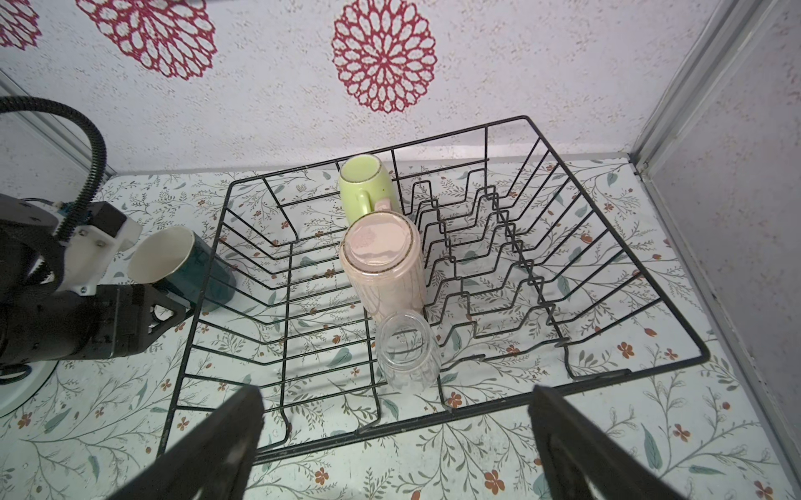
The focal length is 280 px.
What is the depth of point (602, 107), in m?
0.478
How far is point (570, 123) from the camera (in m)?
0.506
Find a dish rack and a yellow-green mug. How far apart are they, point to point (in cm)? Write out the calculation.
Dish rack: pixel (543, 290), depth ≈ 38.2 cm
Yellow-green mug: pixel (365, 183), depth ≈ 35.3 cm
Difference across the image ≈ 27.4 cm
Depth difference = 38.2 − 35.3 = 2.9 cm
Straight-line distance = √(difference across the image² + depth difference²) = √(27.4² + 2.9²) = 27.6 cm
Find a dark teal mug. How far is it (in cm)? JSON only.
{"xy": [171, 257], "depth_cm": 37.7}
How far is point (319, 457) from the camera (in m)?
0.312
